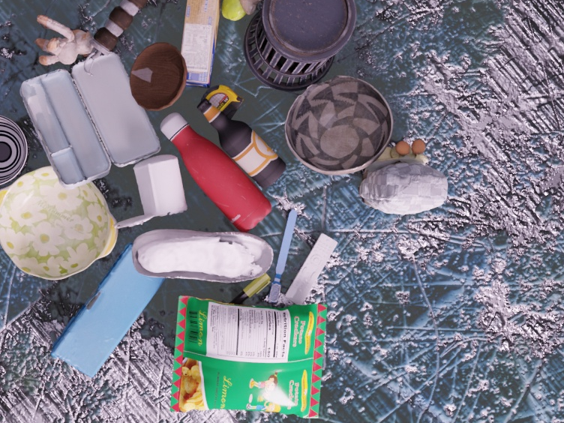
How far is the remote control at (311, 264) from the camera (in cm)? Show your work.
Edge pixels: (328, 236), (293, 303)
True size across the view ≈ 13.4 cm
Size in pixels = √((328 − 293)² + (303 − 236)²) = 76 px
Focal length ≈ 690 px
Distance from the camera = focal length × true size / size in pixels = 690 × 13.4 / 76 = 121.7 cm
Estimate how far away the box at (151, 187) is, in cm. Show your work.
Edge pixels: (176, 157), (116, 228)
True size across the view ≈ 15.5 cm
Size in pixels = √((176 − 116)² + (228 − 157)²) = 93 px
Distance from the camera = focal length × true size / size in pixels = 690 × 15.5 / 93 = 115.0 cm
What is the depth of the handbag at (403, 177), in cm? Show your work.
Edge pixels: (359, 186), (447, 186)
True size across the view ≈ 14.6 cm
Size in pixels = 447 − 359 = 88 px
Distance from the camera = focal length × true size / size in pixels = 690 × 14.6 / 88 = 114.5 cm
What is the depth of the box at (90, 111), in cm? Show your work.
Edge pixels: (56, 70), (102, 177)
True size across the view ≈ 19.9 cm
Size in pixels = √((102 − 56)² + (177 − 70)²) = 116 px
Distance from the camera = focal length × true size / size in pixels = 690 × 19.9 / 116 = 118.4 cm
